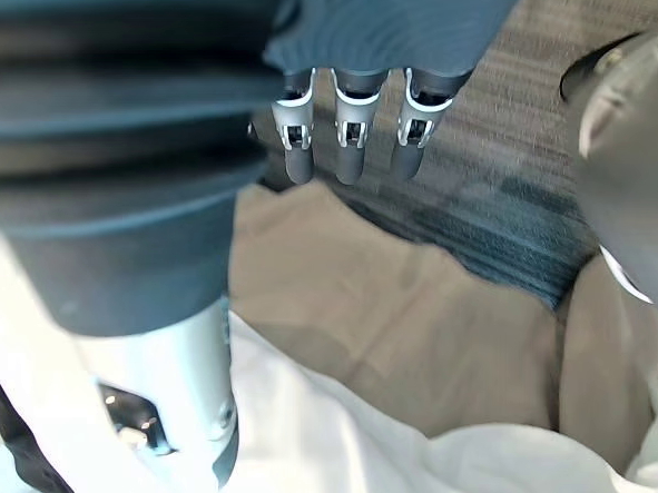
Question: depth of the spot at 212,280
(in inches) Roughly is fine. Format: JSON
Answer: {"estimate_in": 3}

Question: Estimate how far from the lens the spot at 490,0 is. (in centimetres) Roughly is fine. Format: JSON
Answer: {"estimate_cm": 7}

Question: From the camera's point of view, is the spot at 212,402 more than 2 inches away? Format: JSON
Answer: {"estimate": true}

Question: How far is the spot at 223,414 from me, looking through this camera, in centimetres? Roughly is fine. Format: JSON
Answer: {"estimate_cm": 8}

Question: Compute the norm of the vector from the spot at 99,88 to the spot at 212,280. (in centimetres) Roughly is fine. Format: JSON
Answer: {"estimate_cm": 4}

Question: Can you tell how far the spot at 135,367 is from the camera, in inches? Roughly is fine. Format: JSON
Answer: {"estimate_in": 3}

